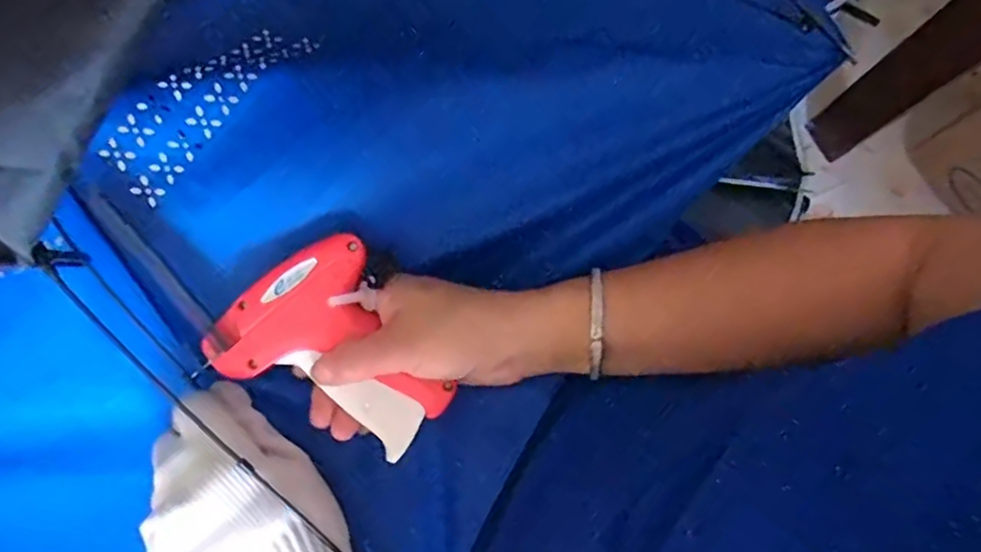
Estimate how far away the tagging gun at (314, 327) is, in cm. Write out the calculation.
Edge pixels: (243, 291), (405, 453)
Physical size ~ 12.4 cm
Apparent size = sqrt((405 - 243)**2 + (453 - 291)**2) = 229 px
Focal length ~ 620 px
Depth = focal length * physical size / apparent size = 620 * 12.4 / 229 = 33.6 cm
